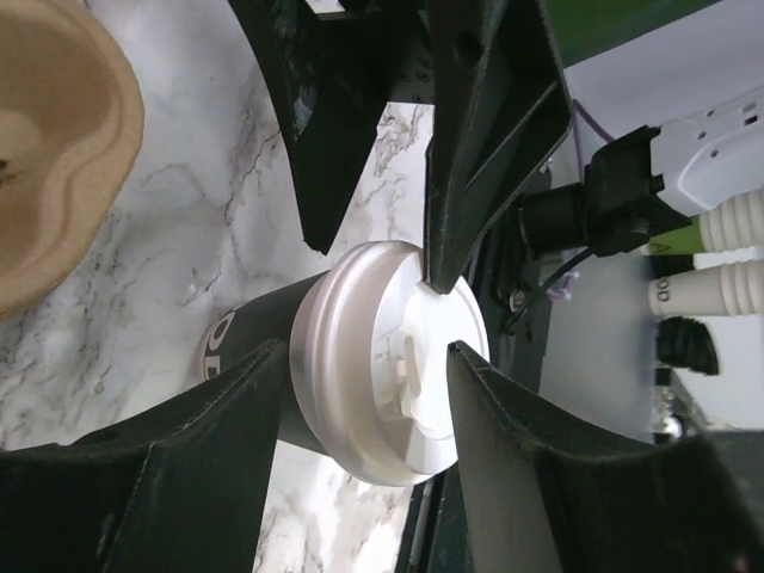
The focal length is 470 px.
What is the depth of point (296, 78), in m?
0.17
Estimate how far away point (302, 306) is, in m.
0.16
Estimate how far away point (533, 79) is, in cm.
15.6
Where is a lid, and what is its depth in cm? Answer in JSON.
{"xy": [375, 331], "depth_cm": 14.5}
